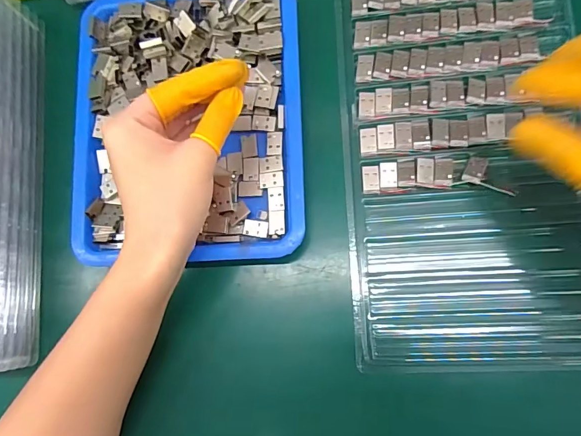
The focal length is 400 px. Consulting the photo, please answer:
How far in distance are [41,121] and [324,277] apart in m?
0.27

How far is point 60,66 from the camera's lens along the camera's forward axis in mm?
370

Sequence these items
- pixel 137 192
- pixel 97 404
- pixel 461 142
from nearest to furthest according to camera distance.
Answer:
pixel 137 192 → pixel 97 404 → pixel 461 142

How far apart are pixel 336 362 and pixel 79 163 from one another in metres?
0.24

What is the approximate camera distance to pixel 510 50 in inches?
11.59

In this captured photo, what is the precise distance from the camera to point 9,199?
0.980 feet

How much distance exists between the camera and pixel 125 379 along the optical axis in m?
0.26

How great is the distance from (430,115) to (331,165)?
0.08 meters

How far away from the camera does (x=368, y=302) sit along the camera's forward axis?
10.77 inches

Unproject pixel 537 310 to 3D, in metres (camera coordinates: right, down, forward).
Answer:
(0.162, 0.062, 0.263)

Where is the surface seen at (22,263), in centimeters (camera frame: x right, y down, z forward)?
(-20.5, 3.5, 29.9)

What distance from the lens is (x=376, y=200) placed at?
28.9cm

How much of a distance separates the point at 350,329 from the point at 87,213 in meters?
0.21

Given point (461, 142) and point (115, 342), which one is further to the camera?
point (461, 142)

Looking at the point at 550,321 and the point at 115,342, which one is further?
the point at 550,321

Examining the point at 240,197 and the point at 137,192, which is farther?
the point at 240,197

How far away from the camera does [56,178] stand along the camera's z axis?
348mm

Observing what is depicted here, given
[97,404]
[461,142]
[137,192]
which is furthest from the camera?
[461,142]

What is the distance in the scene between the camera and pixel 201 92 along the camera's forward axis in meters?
0.25

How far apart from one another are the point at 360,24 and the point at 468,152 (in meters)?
0.13

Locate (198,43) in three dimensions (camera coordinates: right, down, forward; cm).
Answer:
(-7.0, -13.0, 31.3)

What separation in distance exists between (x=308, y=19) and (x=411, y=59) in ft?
0.29

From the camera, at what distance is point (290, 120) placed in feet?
0.95
